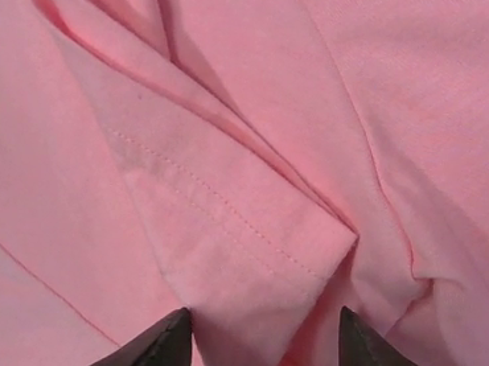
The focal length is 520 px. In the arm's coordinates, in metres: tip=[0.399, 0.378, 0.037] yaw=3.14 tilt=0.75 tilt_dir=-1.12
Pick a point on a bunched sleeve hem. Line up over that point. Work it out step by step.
Bunched sleeve hem: pixel (271, 260)
Spot straight below the gripper: (265, 320)
Error right in the picture ≈ 0.002 m
Error up in the picture ≈ 0.017 m
Picture right, in the arm's axes = (cos(yaw), sin(yaw)) = (cos(3.14), sin(3.14)) = (-1.000, 0.002)
Picture up, in the arm's axes = (-sin(yaw), cos(yaw)) = (-0.002, -1.000)
Move = error right × picture right + error up × picture up = 0.002 × (-1.000, 0.002) + 0.017 × (-0.002, -1.000) = (-0.002, -0.017) m
Goal = tip + move = (0.399, 0.378) + (-0.002, -0.017) = (0.397, 0.361) m
Distance to move = √((-0.002)² + (-0.017)²) = 0.017 m
Lined up to begin with (within 0.02 m)? 0.017 < 0.02, so yes
